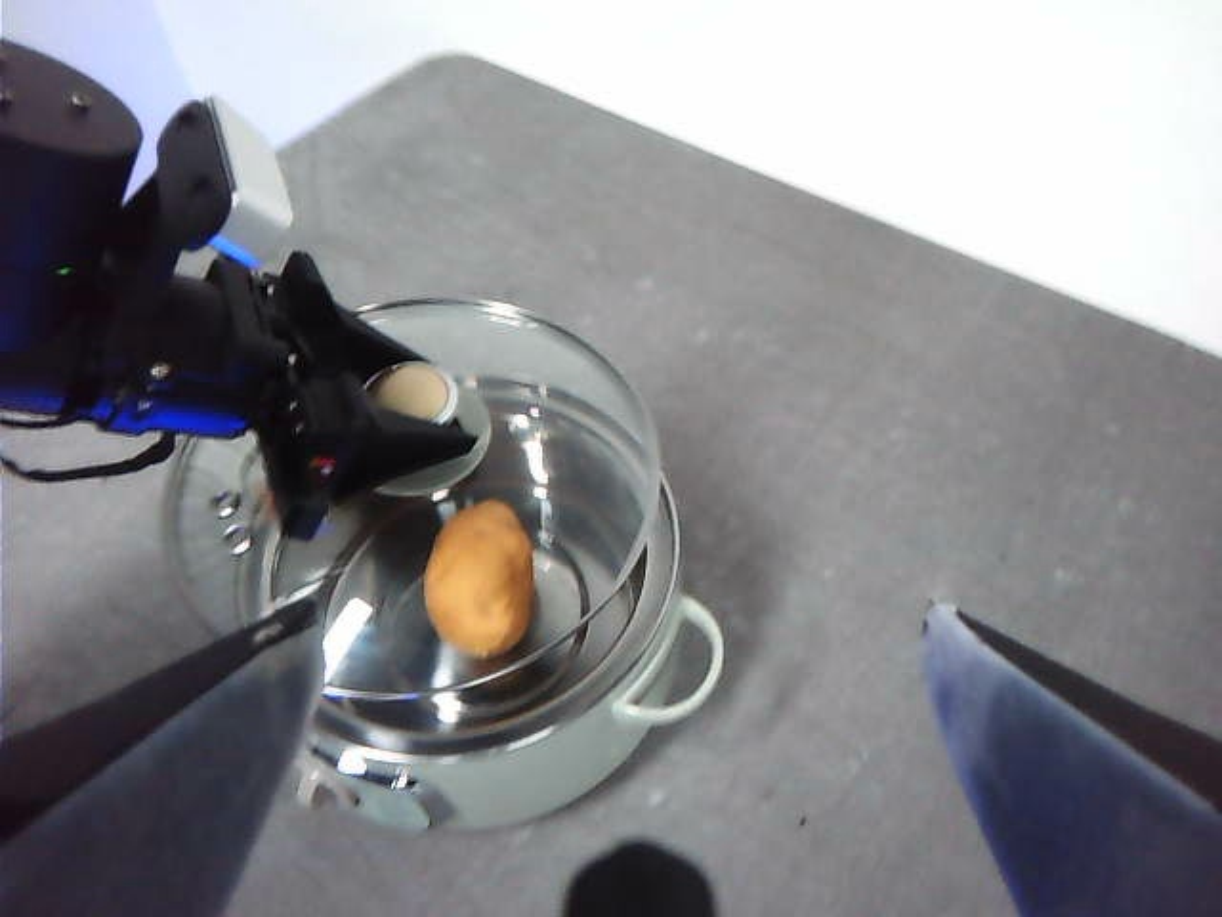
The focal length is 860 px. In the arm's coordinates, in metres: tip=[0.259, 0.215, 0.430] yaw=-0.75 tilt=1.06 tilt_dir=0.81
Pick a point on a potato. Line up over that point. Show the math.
Potato: at (480, 575)
Spot straight below the gripper: below the image
Offset right in the image ≈ -0.071 m
Offset up in the image ≈ 0.191 m
Image right, in the arm's axes = (cos(yaw), sin(yaw)) = (cos(-0.75), sin(-0.75)) = (0.732, -0.682)
Image up, in the arm's axes = (-sin(yaw), cos(yaw)) = (0.682, 0.732)
Move = offset right · image right + offset up · image up = -0.071 · (0.732, -0.682) + 0.191 · (0.682, 0.732) = (0.078, 0.188) m
Goal = tip + move = (0.259, 0.215) + (0.078, 0.188) = (0.337, 0.403) m
Length of the move = √(0.078² + 0.188²) = 0.204 m
Already lined up (within 0.02 m)? 0.204 ≥ 0.02, so no
